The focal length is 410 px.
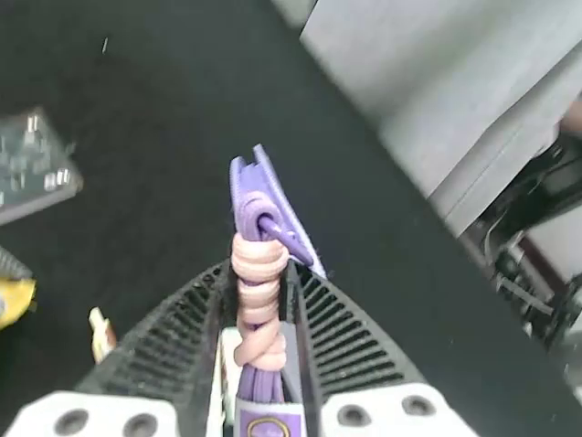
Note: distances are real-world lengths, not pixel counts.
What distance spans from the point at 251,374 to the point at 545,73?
1.744 feet

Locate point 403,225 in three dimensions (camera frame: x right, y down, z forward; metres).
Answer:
(0.120, 0.007, 0.445)

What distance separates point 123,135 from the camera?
36.3cm

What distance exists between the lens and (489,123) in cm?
55.2

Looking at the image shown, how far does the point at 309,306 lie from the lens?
110 millimetres

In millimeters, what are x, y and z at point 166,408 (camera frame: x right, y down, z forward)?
(-22, 33, 73)

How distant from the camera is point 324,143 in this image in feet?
1.494

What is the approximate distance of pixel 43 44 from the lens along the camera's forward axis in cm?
37.5

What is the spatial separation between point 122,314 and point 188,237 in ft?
0.260

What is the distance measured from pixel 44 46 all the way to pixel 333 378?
0.417 m

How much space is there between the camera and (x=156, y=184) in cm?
35.4

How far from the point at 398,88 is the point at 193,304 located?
0.589 meters

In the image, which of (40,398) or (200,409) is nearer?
(200,409)

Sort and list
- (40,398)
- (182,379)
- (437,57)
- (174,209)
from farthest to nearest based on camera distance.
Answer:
(437,57) > (174,209) > (40,398) > (182,379)

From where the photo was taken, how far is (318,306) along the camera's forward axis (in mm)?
106

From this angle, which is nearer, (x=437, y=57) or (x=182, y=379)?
(x=182, y=379)

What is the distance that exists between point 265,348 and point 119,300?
20.6cm

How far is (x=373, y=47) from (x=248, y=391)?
22.46 inches

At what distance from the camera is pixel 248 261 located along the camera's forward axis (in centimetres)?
12.0

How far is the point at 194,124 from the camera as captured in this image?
0.398 meters

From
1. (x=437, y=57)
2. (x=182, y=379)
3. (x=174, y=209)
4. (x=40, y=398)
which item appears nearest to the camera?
(x=182, y=379)

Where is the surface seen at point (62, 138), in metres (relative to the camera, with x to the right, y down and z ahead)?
(-0.187, -0.066, 0.339)

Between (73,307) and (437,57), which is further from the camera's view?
(437,57)
